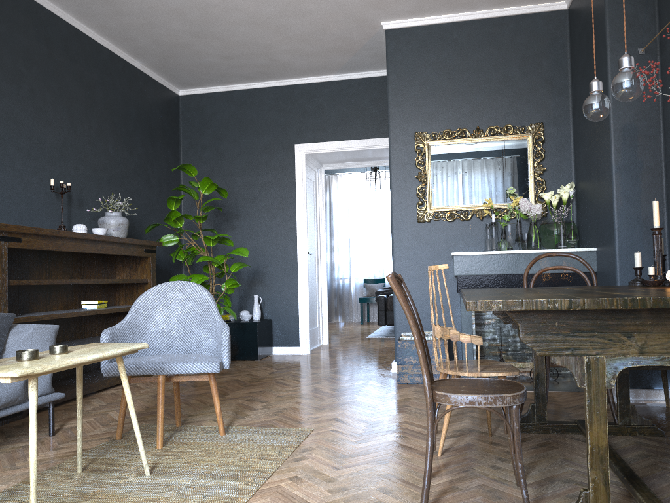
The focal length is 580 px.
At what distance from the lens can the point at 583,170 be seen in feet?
14.3

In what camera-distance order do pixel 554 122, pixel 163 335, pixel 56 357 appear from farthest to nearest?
pixel 554 122, pixel 163 335, pixel 56 357

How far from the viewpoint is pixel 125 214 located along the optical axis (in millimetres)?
5469

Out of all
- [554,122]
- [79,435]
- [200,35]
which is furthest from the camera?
[200,35]

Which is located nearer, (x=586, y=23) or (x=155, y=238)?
(x=586, y=23)

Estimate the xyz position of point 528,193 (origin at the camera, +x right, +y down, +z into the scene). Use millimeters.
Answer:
(1583, -548, 4735)

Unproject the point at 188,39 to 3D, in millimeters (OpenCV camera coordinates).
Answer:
(-1325, -2001, 5255)

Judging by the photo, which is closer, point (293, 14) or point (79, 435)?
point (79, 435)

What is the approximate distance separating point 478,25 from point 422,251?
196cm

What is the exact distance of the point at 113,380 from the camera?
4.46m

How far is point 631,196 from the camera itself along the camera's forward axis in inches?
141

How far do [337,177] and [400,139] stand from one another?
6.00 metres

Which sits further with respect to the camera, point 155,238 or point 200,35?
point 155,238

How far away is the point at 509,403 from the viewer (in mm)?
1912

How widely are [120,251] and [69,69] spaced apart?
1561 millimetres

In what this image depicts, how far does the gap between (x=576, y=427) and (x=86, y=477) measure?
89.2 inches

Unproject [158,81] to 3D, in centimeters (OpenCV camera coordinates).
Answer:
(-188, -190, 617)

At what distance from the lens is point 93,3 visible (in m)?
4.54

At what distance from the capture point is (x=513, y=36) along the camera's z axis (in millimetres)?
4815

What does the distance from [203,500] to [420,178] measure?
3412 mm

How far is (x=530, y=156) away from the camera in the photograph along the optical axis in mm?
4728

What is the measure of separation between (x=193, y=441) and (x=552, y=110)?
148 inches

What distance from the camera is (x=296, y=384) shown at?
446cm
